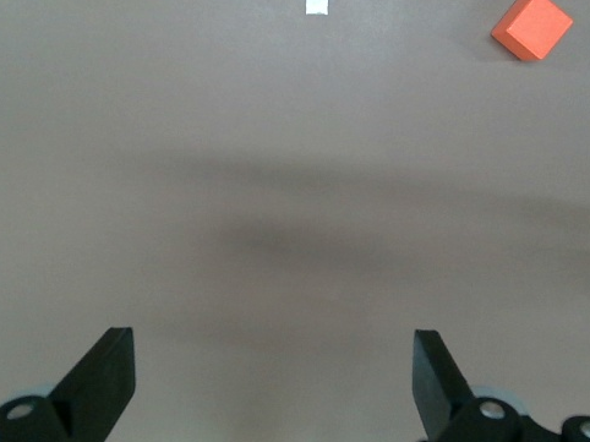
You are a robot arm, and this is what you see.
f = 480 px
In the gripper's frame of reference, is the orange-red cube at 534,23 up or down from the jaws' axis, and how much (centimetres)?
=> 17.2 cm up.
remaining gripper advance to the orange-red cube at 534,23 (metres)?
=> 0.325 m.
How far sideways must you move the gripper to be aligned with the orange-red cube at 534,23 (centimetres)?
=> 24.0 cm to the right.
